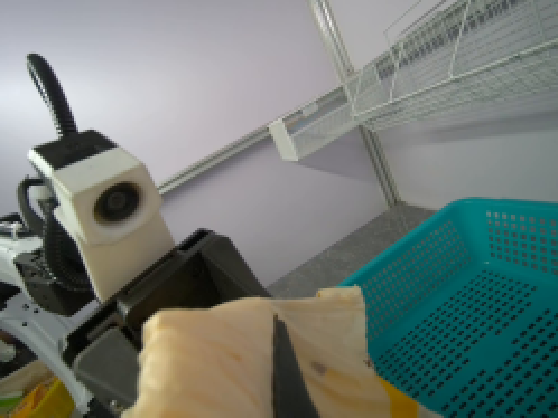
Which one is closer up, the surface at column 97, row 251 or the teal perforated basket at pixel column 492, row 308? the surface at column 97, row 251
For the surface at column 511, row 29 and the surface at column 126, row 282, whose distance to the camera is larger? the surface at column 511, row 29
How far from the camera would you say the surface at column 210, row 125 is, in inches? about 25.0 inches
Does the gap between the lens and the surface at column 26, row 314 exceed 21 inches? no
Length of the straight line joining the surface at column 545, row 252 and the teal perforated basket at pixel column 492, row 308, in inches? about 4.0 inches
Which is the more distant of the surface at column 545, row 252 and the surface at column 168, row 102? the surface at column 168, row 102
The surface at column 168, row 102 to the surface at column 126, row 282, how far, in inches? about 23.3 inches
